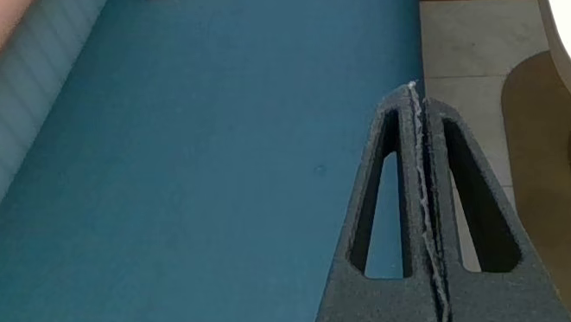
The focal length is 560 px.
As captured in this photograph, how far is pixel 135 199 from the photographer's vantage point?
0.71 metres

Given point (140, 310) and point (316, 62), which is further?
point (316, 62)

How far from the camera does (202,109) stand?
79.3 cm

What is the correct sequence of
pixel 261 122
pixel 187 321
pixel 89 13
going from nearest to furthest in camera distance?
pixel 187 321 → pixel 261 122 → pixel 89 13

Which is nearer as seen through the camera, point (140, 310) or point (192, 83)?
point (140, 310)

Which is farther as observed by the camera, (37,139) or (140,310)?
(37,139)

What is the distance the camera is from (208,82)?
0.83 meters

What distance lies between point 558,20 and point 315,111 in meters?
0.43

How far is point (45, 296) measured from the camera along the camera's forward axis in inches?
25.52

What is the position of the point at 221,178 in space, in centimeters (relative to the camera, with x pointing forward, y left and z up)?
(70.5, 7.4, -1.9)

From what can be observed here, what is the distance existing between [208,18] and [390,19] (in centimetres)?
29.6

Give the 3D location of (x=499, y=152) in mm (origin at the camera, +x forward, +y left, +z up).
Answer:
(1263, -500, 20)

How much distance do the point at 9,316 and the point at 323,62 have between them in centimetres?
48.8

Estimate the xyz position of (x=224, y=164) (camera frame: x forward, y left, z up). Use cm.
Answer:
(71.9, 7.3, -0.2)

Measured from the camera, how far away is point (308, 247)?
2.039 ft

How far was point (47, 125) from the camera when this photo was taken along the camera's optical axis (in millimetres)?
830

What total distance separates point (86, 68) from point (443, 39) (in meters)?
1.00

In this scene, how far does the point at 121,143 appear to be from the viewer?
30.67 inches

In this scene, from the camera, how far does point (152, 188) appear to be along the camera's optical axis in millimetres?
716

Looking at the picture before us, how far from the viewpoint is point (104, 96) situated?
84.7 centimetres

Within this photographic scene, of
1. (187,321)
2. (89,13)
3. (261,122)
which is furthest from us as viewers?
(89,13)

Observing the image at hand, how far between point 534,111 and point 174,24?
0.83 metres

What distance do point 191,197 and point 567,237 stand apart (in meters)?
0.77
